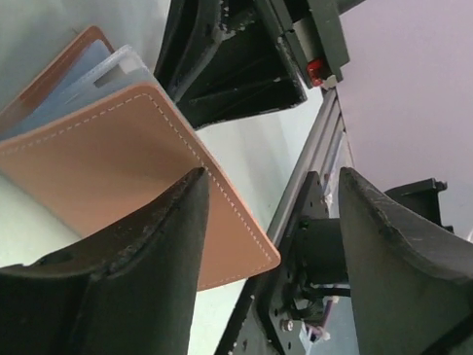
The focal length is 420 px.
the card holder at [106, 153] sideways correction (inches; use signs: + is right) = -2.1
